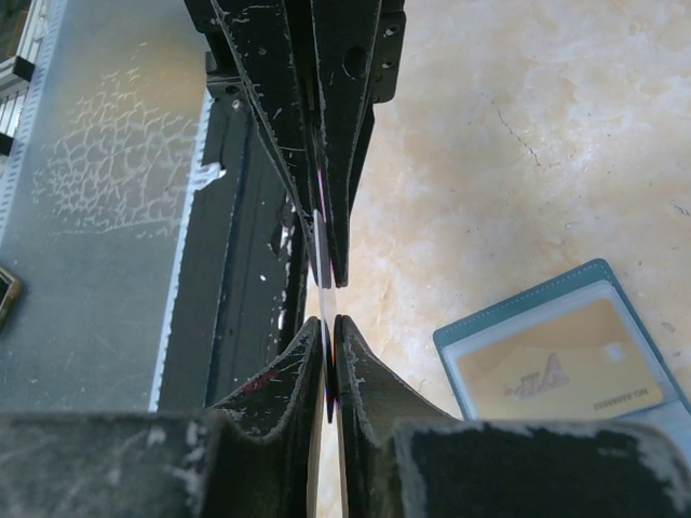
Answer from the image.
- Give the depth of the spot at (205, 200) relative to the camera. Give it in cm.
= 41.7
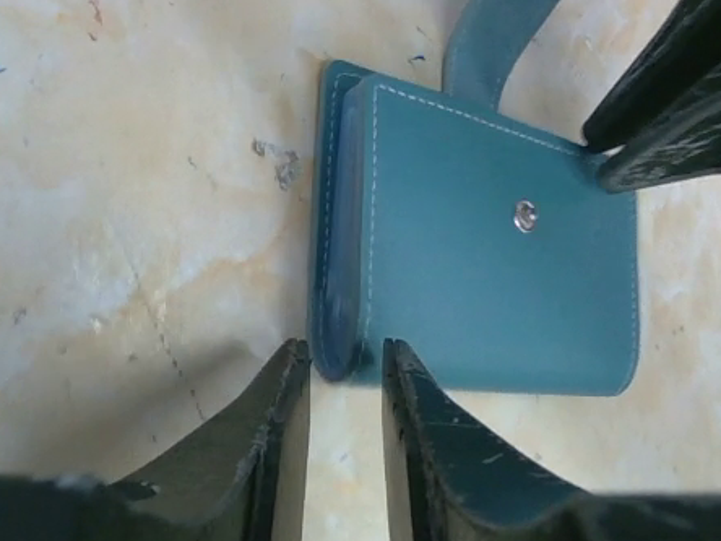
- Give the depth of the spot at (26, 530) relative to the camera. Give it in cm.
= 3.2
